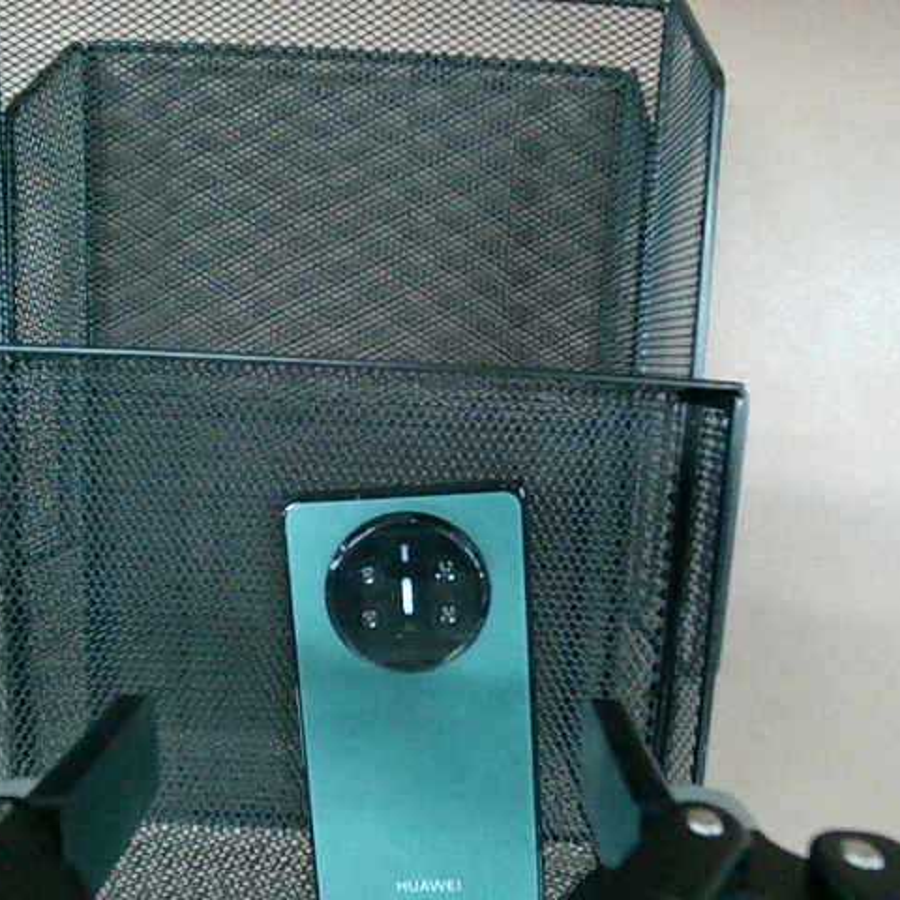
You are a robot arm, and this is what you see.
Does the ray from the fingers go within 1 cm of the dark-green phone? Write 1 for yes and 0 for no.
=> 0
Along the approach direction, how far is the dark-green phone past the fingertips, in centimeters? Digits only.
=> 4.7
